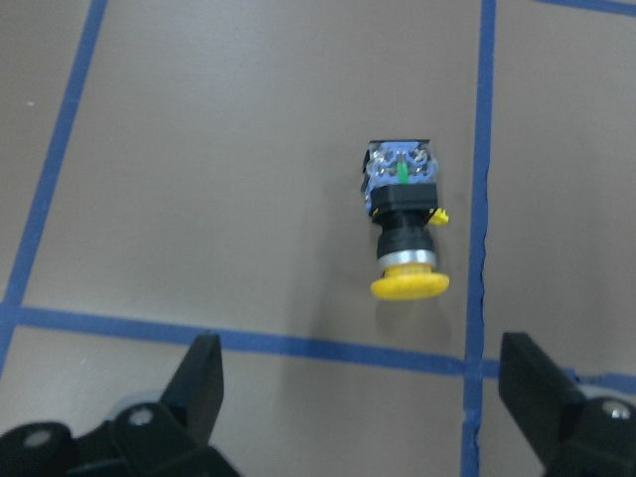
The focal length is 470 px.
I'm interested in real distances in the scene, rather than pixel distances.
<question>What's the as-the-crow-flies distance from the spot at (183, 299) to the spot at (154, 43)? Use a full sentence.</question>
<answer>The distance from the spot at (183, 299) to the spot at (154, 43) is 0.157 metres.</answer>
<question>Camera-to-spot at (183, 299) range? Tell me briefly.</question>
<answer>The spot at (183, 299) is at a depth of 0.243 metres.</answer>
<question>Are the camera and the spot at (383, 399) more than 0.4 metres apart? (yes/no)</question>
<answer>No.</answer>
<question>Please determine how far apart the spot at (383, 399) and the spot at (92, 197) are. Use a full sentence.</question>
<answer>The spot at (383, 399) and the spot at (92, 197) sit about 0.189 metres from each other.</answer>
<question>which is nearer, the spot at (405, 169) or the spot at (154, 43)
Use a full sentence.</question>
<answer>Comparing the spot at (405, 169) and the spot at (154, 43), the smaller distance from the camera belongs to the spot at (405, 169).</answer>
